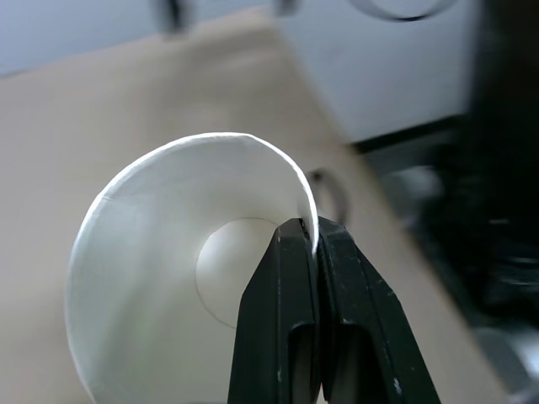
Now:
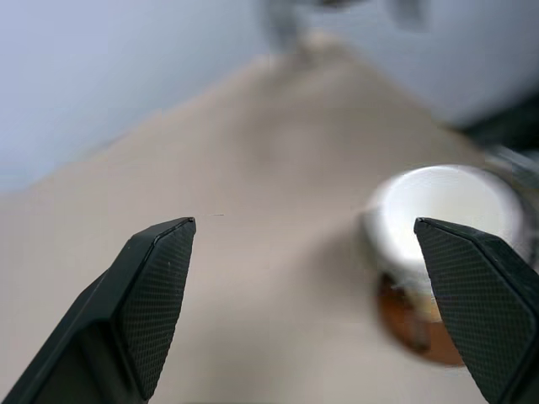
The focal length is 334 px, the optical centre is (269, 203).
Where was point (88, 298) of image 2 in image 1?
on the gripper
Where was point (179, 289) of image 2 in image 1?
on the gripper
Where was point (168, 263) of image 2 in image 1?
on the gripper
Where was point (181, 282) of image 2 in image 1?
on the gripper
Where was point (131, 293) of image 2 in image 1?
on the gripper
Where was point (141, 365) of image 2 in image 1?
on the gripper
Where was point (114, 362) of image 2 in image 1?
on the gripper
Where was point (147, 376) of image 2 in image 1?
on the gripper
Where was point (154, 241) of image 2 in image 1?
on the gripper
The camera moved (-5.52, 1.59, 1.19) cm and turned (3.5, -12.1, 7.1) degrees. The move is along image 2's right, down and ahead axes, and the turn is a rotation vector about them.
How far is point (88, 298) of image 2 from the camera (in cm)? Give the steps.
Match in image 1: it moves with the camera, so can't triangulate
Depth by eye ≈ 6.1 cm
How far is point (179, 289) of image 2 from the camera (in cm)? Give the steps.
Match in image 1: it moves with the camera, so can't triangulate
Depth by eye ≈ 8.8 cm
